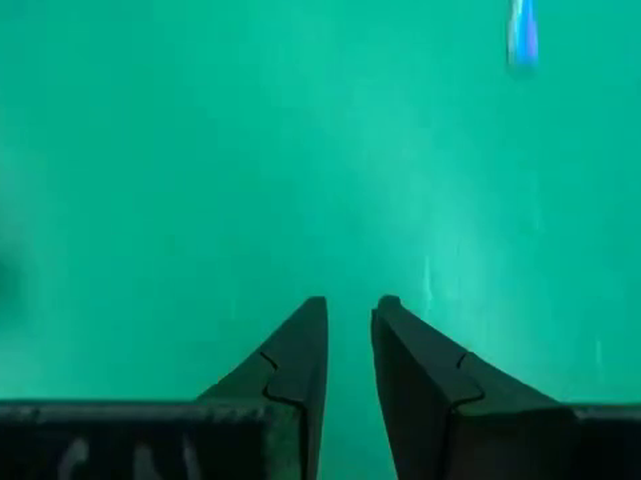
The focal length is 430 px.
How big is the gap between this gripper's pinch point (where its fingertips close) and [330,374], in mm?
128

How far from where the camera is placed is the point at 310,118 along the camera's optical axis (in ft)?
0.888

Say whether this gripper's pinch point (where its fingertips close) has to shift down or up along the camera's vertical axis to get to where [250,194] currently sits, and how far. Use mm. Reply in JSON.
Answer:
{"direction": "up", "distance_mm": 47}

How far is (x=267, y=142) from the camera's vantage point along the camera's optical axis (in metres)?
0.270

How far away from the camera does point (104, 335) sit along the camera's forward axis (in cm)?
24.8

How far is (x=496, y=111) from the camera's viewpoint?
0.845 feet

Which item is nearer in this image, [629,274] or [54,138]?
[629,274]

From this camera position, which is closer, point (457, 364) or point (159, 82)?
point (457, 364)

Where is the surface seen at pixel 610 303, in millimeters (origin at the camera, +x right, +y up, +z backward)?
(147, -32, -221)

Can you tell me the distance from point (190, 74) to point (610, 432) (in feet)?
1.014

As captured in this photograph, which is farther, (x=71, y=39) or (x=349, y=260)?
(x=71, y=39)

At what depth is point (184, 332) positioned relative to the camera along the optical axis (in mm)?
242

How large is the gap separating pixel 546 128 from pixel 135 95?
26.3 cm

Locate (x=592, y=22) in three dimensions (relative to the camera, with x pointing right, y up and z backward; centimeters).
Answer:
(16.6, 13.3, -26.7)

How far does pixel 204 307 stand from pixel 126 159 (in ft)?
0.380

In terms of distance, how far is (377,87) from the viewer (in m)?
0.270

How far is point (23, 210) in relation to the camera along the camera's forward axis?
0.912 ft

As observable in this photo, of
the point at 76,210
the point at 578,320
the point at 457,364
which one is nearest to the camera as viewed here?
the point at 457,364

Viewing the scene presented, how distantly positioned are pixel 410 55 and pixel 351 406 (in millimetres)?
212

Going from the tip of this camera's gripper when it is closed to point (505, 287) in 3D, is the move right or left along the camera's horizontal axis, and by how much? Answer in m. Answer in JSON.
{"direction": "right", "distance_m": 0.089}

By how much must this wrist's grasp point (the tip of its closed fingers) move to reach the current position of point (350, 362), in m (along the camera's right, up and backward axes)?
(0.008, -0.045, -0.118)

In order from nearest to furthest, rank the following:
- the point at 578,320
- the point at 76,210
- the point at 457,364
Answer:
1. the point at 457,364
2. the point at 578,320
3. the point at 76,210

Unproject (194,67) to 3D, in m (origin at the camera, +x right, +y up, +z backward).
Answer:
(-0.087, 0.118, -0.293)

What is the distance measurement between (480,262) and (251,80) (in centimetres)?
18.3

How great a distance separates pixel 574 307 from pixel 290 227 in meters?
0.156

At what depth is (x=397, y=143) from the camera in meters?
0.259

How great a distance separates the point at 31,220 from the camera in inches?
10.83
